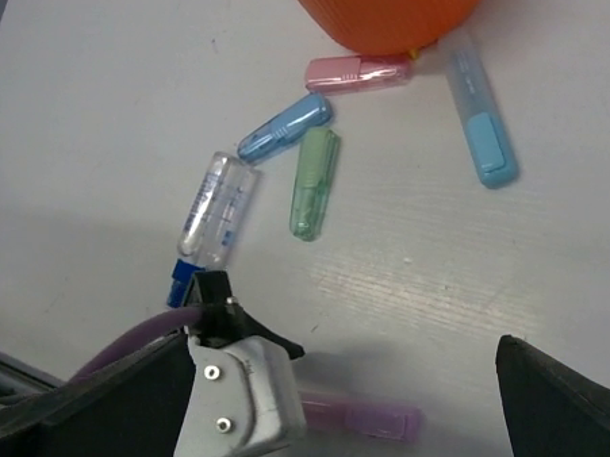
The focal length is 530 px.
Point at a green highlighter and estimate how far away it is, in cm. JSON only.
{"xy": [319, 146], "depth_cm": 39.4}
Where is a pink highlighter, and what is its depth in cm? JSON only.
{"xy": [344, 75], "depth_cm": 39.9}
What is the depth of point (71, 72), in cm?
56.5
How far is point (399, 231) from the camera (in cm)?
36.7
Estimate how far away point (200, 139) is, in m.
0.464
